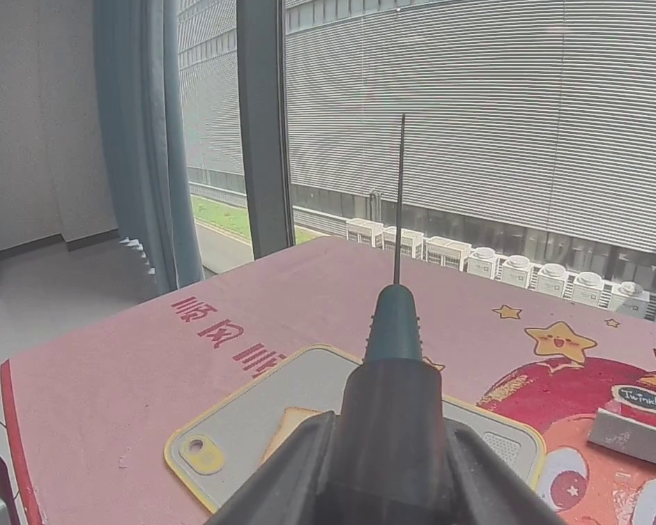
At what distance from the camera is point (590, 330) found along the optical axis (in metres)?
0.363

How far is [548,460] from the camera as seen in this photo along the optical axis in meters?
0.228

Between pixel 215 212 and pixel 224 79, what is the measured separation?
73.9cm

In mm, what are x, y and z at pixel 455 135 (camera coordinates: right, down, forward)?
(341, -346, 910)

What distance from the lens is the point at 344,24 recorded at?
104.5 cm

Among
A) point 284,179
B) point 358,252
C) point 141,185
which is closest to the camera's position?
point 358,252

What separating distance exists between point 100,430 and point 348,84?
1.136 metres

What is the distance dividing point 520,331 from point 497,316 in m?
0.039

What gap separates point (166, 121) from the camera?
1.711m

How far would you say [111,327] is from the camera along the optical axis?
0.458 metres

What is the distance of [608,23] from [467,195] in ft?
1.862

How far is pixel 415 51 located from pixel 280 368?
3.054 feet

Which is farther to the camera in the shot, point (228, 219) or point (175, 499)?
point (228, 219)

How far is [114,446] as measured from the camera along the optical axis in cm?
28.1

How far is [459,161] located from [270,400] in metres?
0.835

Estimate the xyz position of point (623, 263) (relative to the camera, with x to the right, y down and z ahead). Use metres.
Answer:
(0.697, 0.014, 0.690)

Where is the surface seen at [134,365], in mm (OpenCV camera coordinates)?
(-217, 115, 385)

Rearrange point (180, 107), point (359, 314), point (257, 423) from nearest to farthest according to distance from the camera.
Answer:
point (257, 423) < point (359, 314) < point (180, 107)

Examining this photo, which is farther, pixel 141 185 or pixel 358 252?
pixel 141 185

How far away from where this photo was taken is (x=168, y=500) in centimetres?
23.5

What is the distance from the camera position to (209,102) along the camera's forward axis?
1.744 m

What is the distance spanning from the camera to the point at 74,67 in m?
2.542

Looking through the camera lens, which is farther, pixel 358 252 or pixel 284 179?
pixel 284 179
